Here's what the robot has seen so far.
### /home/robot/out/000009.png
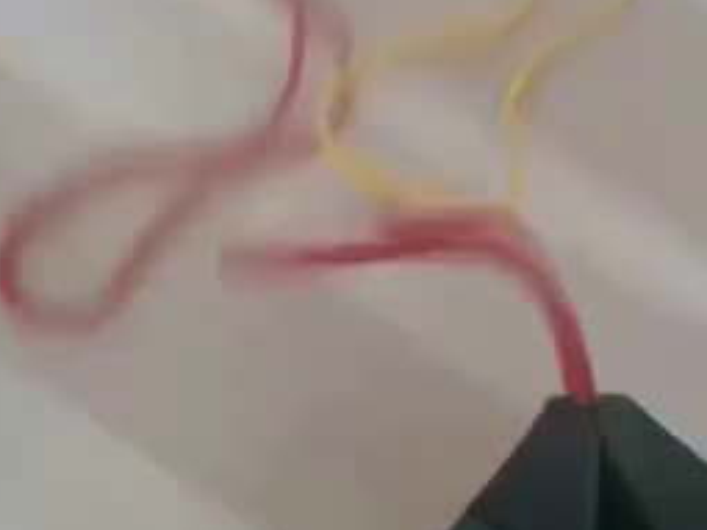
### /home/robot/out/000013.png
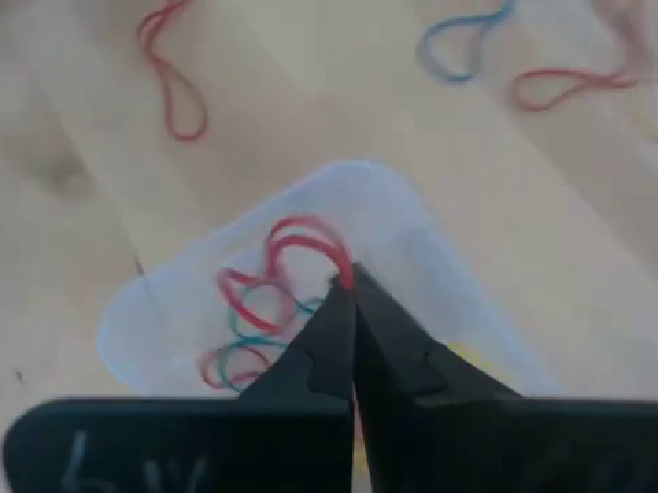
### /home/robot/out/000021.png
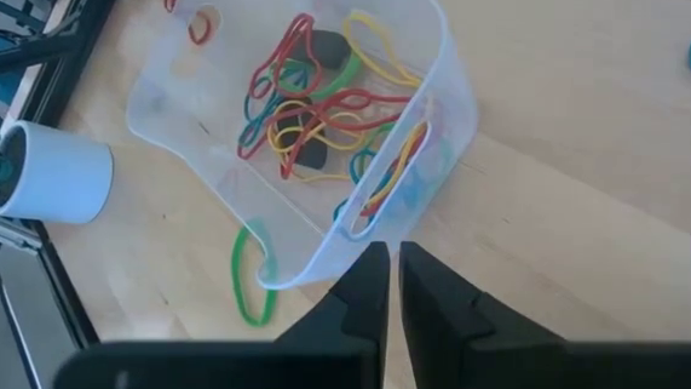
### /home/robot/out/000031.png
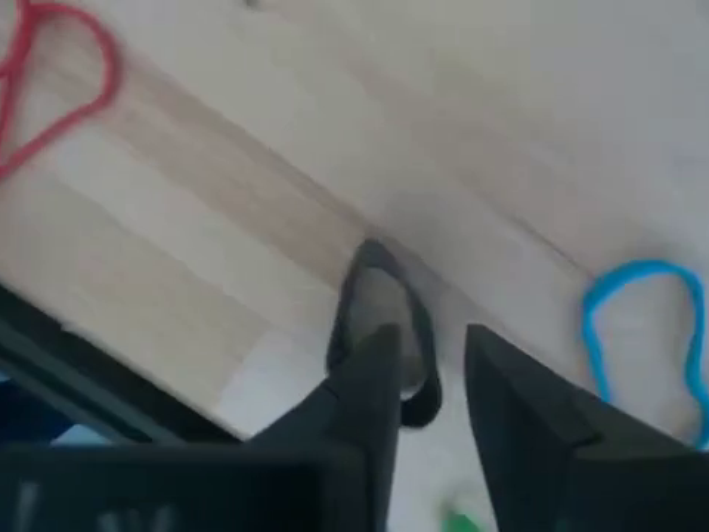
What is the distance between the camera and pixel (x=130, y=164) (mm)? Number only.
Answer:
145
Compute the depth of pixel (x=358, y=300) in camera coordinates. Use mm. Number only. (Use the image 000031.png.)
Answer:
147
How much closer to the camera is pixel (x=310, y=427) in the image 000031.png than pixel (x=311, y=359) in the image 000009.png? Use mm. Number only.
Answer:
124
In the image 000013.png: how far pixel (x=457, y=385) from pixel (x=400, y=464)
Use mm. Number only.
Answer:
15
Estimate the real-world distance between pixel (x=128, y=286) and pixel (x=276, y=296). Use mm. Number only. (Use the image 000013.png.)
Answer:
88
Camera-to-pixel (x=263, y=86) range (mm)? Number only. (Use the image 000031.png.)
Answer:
131
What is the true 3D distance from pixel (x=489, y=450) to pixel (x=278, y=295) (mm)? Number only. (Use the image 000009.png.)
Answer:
53
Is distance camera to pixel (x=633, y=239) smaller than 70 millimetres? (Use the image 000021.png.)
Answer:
no
